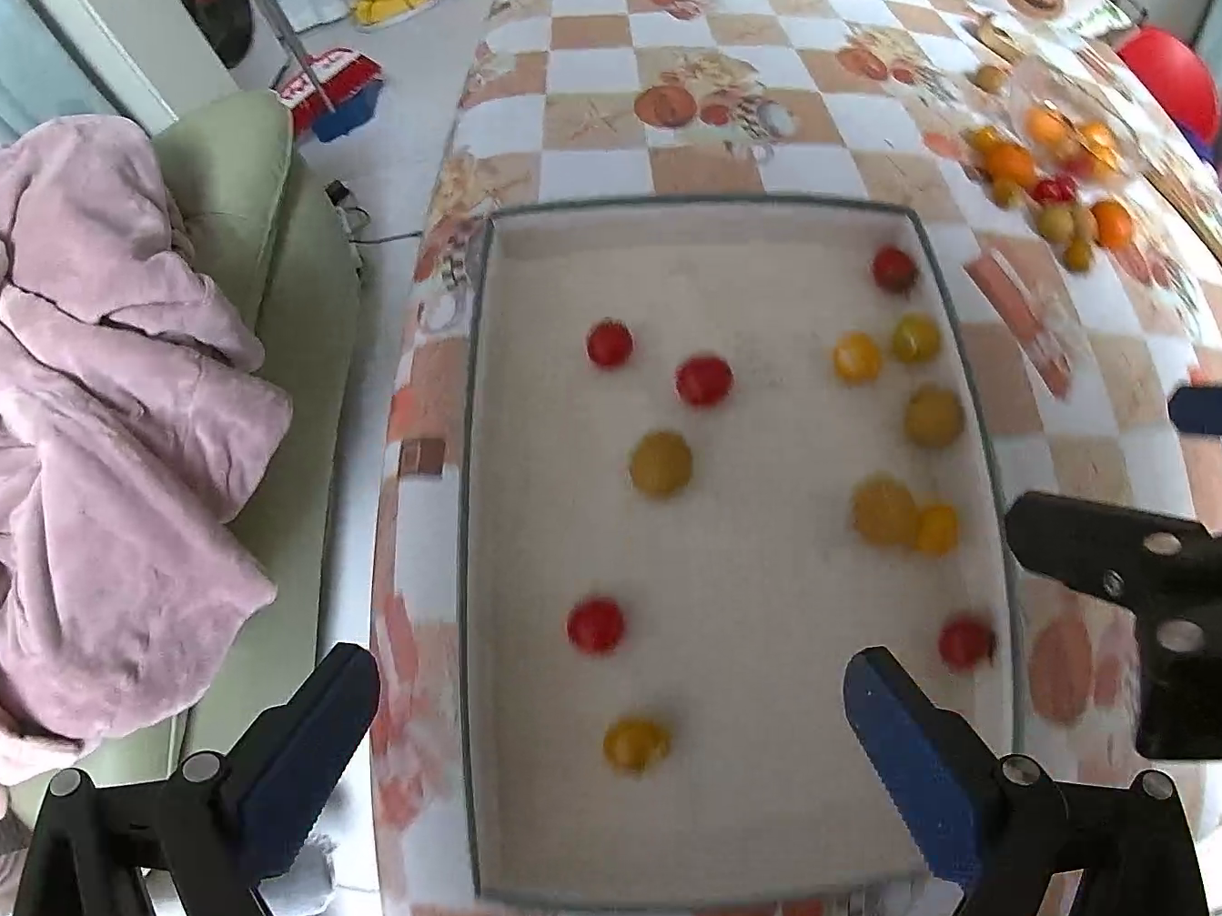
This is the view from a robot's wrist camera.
Please state how far the round red fruit seen at (595, 622) has to travel left/right, up/down and forward/back, in directions relative to the camera, to get to the red tomato seen at (701, 380).
A: 1.7 in left; 3.6 in up; 0.9 in forward
B: 1.7 in left; 3.6 in down; 0.9 in forward
C: 1.7 in right; 3.6 in down; 0.9 in forward
D: 1.7 in right; 3.6 in up; 0.9 in forward
Answer: D
Starting at the red tomato seen at (701, 380) in the picture, would you move down or up to reach the shallow white tray seen at (747, 586)?
A: up
B: down
Answer: B
Does the width of the round red fruit seen at (595, 622) exceed 2 in?
A: No
B: Yes
Answer: A
